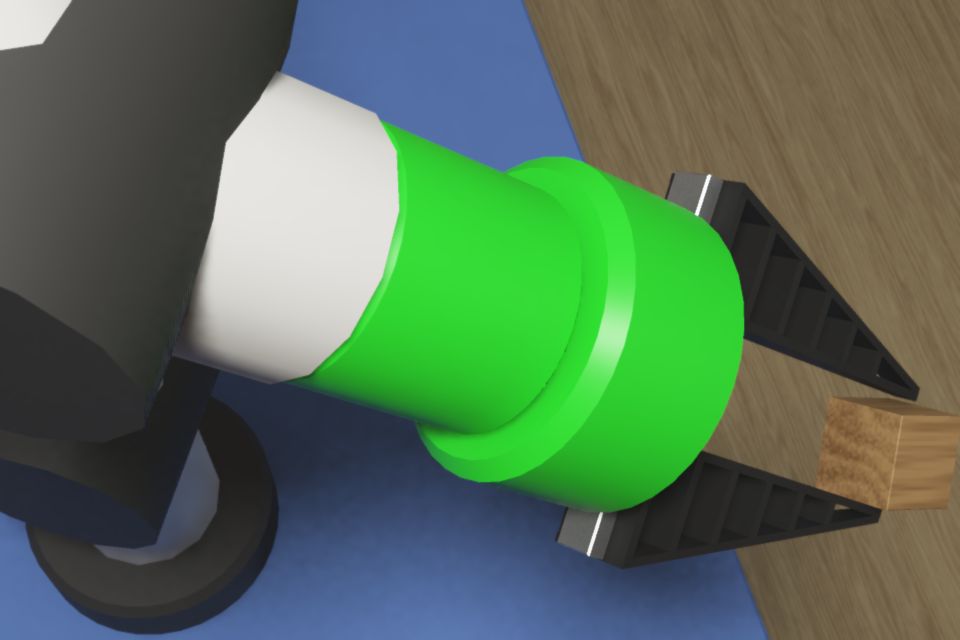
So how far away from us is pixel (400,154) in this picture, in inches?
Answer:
About 14.4 inches
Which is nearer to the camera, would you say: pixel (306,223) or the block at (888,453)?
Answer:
Pixel (306,223)
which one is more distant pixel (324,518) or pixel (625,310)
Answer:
Pixel (324,518)
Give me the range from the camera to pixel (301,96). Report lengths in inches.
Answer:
About 13.9 inches
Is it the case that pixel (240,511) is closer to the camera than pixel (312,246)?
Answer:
No
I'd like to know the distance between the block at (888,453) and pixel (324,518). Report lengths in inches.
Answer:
About 14.2 inches
